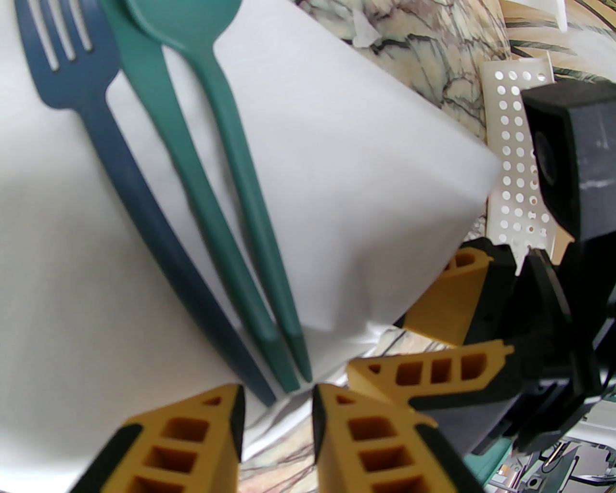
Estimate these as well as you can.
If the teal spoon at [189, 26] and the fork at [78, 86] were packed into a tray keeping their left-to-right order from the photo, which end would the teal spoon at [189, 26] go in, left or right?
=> right
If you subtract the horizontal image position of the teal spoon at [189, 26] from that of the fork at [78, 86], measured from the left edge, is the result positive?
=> no
